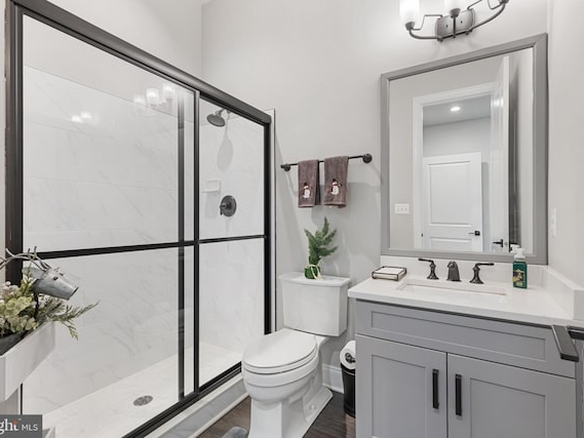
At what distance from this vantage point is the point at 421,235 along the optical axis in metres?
1.78

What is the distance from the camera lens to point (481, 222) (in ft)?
5.34

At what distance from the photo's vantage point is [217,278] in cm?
223

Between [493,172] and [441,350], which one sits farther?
[493,172]

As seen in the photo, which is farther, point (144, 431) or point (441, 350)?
point (144, 431)

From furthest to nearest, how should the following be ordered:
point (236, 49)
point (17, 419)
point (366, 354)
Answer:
point (236, 49) > point (366, 354) > point (17, 419)

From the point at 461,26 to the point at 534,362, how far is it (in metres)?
1.67

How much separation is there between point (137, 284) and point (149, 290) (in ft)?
0.29

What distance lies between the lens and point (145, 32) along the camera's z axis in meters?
2.25

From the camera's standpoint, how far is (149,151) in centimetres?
204

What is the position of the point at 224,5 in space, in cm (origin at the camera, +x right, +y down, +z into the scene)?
(-57, -180, 259)

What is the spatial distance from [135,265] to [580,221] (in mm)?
2195

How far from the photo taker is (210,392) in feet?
6.20

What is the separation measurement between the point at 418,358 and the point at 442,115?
1.30 metres

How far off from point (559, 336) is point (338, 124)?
1.72m

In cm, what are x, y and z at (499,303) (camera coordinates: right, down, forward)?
(85, 35, 123)

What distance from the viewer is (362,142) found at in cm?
197

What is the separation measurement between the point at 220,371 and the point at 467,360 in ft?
5.04

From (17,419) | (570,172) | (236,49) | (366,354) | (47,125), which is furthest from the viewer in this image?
(236,49)

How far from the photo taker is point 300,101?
2.21 m

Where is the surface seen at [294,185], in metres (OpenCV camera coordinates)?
(0.02, -0.25, 2.25)

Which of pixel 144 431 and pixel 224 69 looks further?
pixel 224 69

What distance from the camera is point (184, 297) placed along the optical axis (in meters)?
1.94
